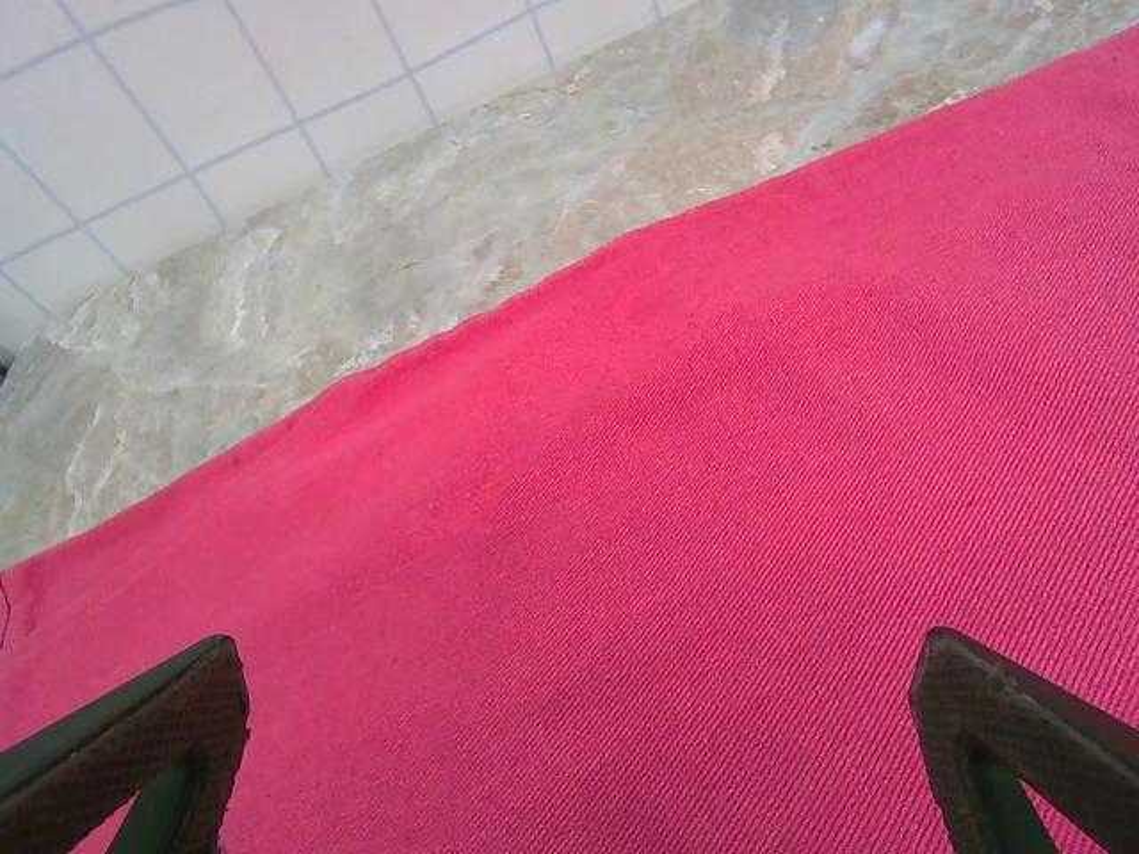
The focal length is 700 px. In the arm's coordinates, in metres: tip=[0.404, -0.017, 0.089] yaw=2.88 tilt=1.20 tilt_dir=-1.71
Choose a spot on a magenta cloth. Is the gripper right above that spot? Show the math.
Magenta cloth: at (588, 577)
Spot straight below the gripper: (690, 807)
Error right in the picture ~ -0.022 m
Error up in the picture ~ 0.060 m
Picture right, in the arm's axes = (cos(yaw), sin(yaw)) = (cos(2.88), sin(2.88)) = (-0.966, 0.259)
Picture up, in the arm's axes = (-sin(yaw), cos(yaw)) = (-0.259, -0.966)
Move = error right * picture right + error up * picture up = -0.022 * (-0.966, 0.259) + 0.060 * (-0.259, -0.966) = (0.006, -0.064) m
New position = tip + move = (0.404, -0.017) + (0.006, -0.064) = (0.410, -0.081) m
Distance to move = sqrt(0.006**2 + (-0.064)**2) = 0.064 m
Lined up (within 0.02 m)? 0.064 >= 0.02, so no
